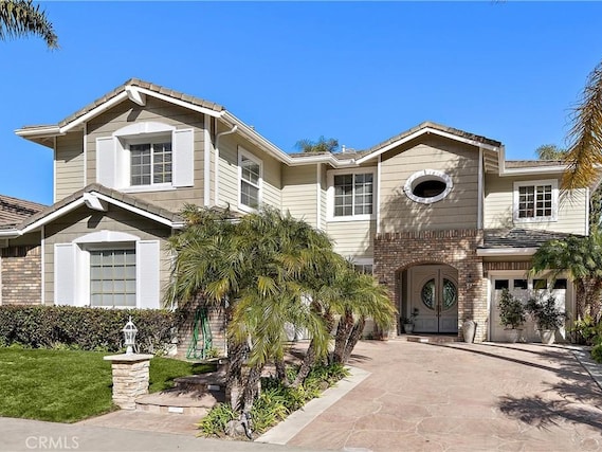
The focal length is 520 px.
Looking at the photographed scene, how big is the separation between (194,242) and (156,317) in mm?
4932

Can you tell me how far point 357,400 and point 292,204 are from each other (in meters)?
9.96

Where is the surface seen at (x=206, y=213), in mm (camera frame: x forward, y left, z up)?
(8603, 1567, 212)

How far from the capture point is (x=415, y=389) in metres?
9.60

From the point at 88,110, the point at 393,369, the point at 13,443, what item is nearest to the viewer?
the point at 13,443

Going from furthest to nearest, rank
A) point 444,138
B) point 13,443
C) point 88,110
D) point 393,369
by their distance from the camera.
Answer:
point 444,138
point 88,110
point 393,369
point 13,443

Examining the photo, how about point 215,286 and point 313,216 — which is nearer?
point 215,286

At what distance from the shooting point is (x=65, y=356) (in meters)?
11.1

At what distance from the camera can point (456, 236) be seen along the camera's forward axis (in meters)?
16.2

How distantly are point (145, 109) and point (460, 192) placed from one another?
9.84 meters

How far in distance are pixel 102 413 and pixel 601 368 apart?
10028 mm

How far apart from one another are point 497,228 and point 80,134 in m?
13.9

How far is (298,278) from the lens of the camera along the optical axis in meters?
7.62

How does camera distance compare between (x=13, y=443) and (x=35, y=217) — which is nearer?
(x=13, y=443)

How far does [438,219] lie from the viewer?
1682 centimetres

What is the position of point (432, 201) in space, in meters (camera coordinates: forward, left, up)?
(16.90, -4.24, 0.79)

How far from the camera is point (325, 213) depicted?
1823 centimetres

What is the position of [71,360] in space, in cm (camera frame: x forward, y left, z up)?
(1066, 476, -279)

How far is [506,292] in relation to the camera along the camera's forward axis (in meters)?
16.2

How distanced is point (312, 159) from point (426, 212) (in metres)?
4.11

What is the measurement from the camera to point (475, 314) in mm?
16064

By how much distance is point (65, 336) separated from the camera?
12.4 metres

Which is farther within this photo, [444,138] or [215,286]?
[444,138]
